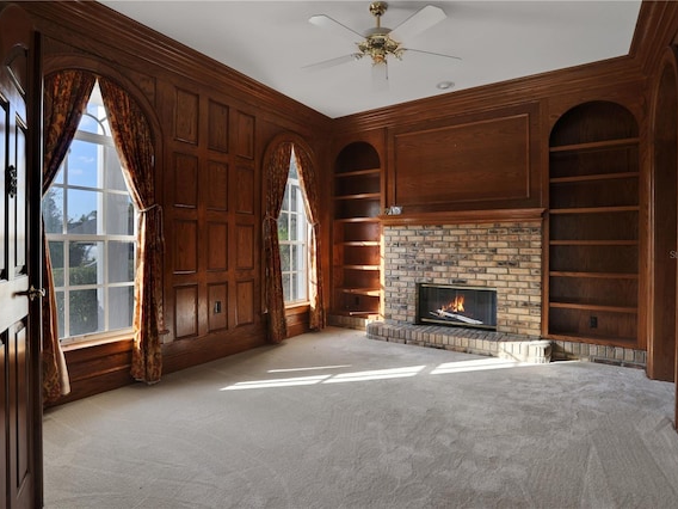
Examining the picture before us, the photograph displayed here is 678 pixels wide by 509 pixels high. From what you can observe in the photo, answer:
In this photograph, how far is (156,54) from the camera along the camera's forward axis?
3672 mm

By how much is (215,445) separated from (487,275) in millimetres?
3699

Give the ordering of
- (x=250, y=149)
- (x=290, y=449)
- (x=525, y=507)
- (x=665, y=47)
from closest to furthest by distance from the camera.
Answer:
(x=525, y=507) < (x=290, y=449) < (x=665, y=47) < (x=250, y=149)

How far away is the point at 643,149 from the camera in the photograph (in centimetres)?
409

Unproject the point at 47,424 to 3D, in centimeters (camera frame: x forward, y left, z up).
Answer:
(272, 196, -114)

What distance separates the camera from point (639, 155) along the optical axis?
432 cm

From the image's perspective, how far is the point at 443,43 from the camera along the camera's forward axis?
377 cm

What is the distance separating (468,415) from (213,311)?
2.69 meters

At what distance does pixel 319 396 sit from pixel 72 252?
92.2 inches

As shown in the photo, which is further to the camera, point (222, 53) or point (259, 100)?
point (259, 100)

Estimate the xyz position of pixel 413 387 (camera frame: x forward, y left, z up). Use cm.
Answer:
(355, -64, -114)

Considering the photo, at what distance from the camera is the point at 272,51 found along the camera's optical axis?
12.7 ft

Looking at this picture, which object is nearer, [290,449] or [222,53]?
[290,449]

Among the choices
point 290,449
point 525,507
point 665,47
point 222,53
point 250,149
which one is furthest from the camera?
point 250,149

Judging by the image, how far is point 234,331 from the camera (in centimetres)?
458

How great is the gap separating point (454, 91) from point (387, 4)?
215 centimetres

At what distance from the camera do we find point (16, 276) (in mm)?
1542

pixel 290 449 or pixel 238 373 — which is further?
pixel 238 373

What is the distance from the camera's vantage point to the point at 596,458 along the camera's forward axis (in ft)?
7.76

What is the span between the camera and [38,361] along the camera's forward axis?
180 centimetres

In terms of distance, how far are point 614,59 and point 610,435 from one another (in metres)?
3.59

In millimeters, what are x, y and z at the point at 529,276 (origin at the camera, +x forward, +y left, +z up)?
(4757, -2171, -251)

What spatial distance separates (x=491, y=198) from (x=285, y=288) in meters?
2.93
